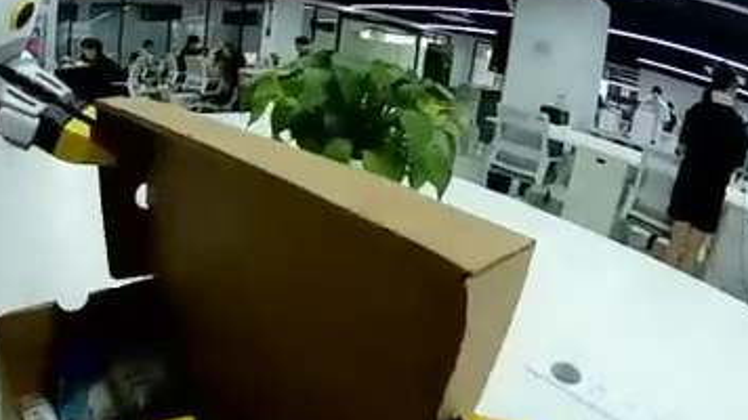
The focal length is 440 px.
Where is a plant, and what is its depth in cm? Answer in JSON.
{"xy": [389, 120], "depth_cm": 64.4}
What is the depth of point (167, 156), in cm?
27.0
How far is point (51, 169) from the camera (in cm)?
92.7
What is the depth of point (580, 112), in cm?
473.3
